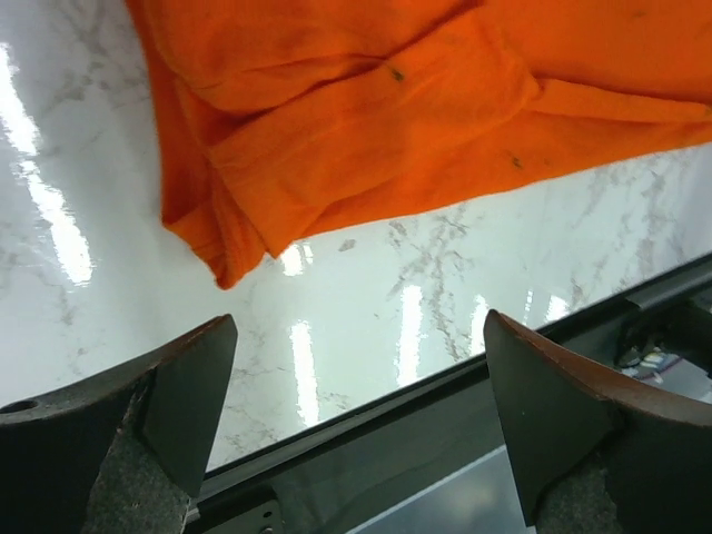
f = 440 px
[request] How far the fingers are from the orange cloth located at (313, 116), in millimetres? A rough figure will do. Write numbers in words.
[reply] ninety-nine millimetres
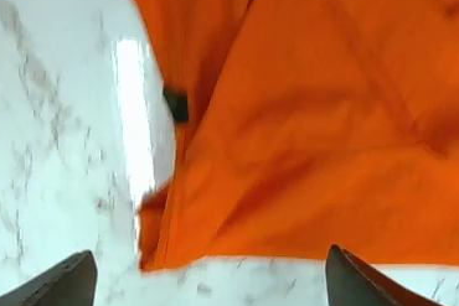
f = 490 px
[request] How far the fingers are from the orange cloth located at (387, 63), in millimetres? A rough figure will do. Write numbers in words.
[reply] one hundred seventy millimetres
